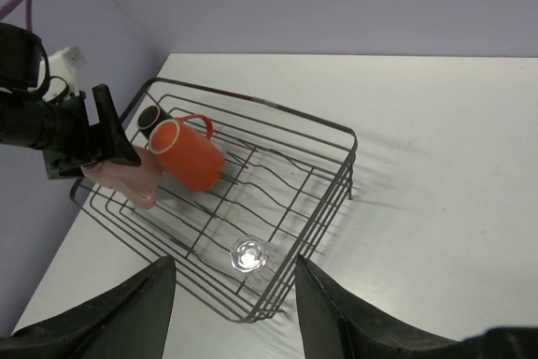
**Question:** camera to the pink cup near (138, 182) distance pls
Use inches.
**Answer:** 21.9

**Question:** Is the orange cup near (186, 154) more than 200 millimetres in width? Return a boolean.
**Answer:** False

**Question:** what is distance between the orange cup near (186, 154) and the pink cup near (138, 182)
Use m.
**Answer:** 0.092

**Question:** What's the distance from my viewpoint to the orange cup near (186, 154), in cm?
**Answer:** 52.5

